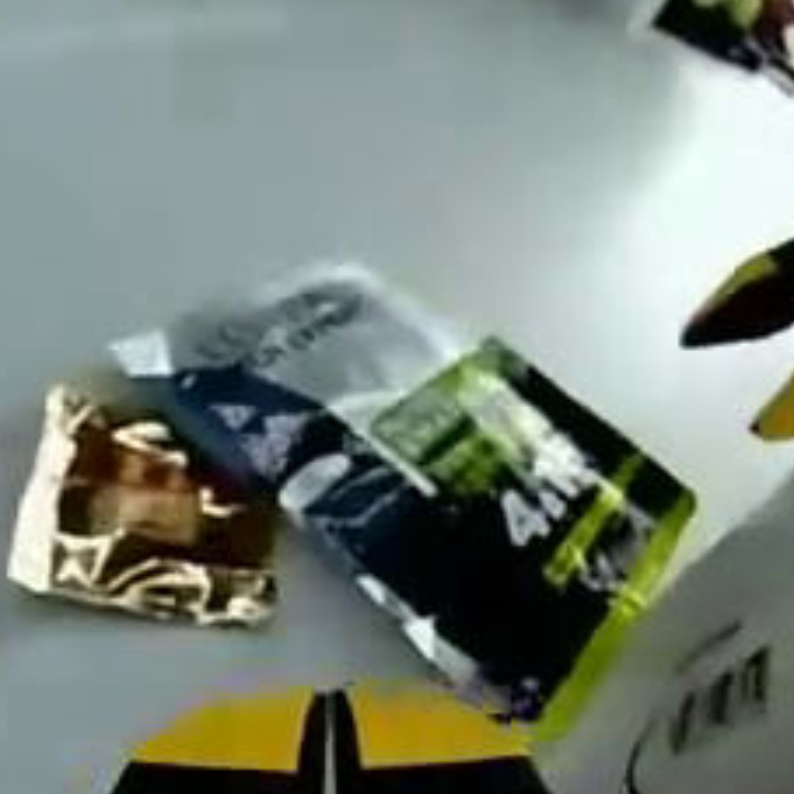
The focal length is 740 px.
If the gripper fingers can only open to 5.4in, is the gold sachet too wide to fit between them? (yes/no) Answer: No.
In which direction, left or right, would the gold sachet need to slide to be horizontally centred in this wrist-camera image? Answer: Right.
